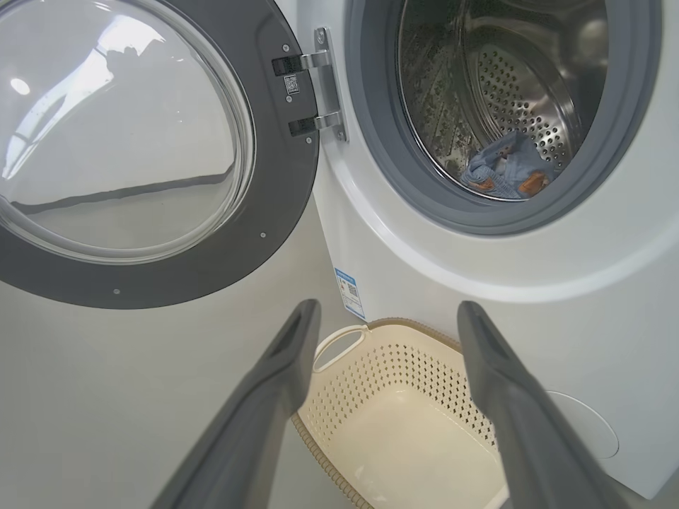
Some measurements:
Prompt: Less than 30 centimetres from the camera: is that where point x=162, y=71 is?
Response: no

Prompt: Less than 200 centimetres from the camera: is that where point x=115, y=411 is?
Response: yes

Prompt: Less than 20 centimetres from the camera: is that where point x=344, y=419 is?
Response: no

Prompt: Less than 20 centimetres from the camera: is that where point x=605, y=452 is?
Response: no

Prompt: Less than 30 centimetres from the camera: is that where point x=558, y=114 is?
Response: no

Prompt: Less than 20 centimetres from the camera: is that where point x=249, y=179 is?
Response: no

Prompt: How far back from the lens is point x=445, y=330? I need it in centimetres.
Response: approximately 50.4 centimetres

